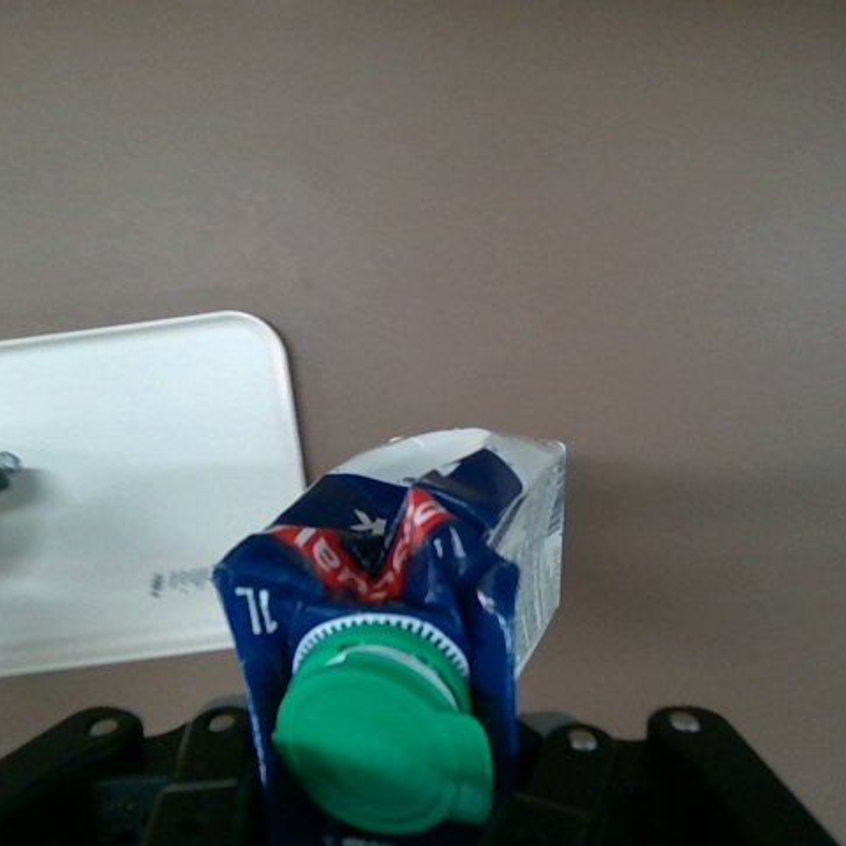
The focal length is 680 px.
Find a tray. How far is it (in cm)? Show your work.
Pixel: (152, 432)
Edge pixels: (56, 336), (96, 663)
Span in pixels = sqrt((96 - 56)^2 + (663 - 336)^2) = 329 px
True span: about 22.5 cm
Distance = focal length * true span / span in pixels = 680 * 22.5 / 329 = 46.5 cm
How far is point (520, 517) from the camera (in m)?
0.160
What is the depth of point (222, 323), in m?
0.445
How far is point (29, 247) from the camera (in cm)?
44.2
